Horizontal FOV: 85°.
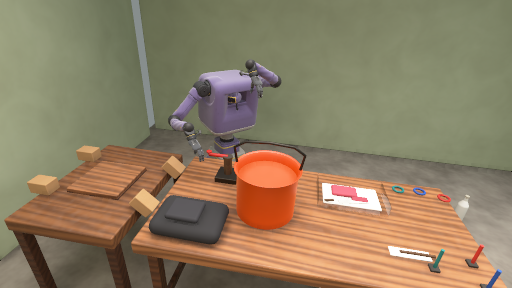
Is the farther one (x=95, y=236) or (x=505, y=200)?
(x=505, y=200)

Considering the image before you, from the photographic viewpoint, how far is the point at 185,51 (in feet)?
11.95

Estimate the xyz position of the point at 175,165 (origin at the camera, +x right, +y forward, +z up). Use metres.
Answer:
(-0.563, 1.959, -0.150)

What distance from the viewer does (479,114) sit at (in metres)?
3.36

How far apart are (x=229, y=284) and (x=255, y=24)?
278.3 centimetres

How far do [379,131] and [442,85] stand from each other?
864 millimetres

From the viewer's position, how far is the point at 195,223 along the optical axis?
1.43 metres

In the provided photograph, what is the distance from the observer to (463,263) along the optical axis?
139.1 cm

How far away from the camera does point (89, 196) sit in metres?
1.71

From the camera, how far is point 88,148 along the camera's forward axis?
81.23 inches

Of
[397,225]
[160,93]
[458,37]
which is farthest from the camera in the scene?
[160,93]

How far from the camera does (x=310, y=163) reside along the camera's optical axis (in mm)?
3569

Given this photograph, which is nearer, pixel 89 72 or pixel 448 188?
pixel 89 72

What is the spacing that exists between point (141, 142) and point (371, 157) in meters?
3.14

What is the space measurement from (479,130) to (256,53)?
2908 mm

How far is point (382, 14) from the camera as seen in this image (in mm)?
3073

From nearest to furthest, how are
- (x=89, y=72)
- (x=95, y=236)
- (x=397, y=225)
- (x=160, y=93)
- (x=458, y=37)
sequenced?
(x=95, y=236), (x=397, y=225), (x=89, y=72), (x=458, y=37), (x=160, y=93)

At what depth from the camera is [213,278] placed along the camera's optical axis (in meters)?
2.06

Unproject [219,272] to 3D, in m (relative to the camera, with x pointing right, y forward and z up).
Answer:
(-0.274, 2.105, -0.965)

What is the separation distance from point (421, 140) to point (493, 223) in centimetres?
123.0

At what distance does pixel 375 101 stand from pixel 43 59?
3.44m

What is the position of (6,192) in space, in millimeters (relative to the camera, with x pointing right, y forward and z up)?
(-1851, 2078, -360)

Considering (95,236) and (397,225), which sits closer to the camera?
(95,236)
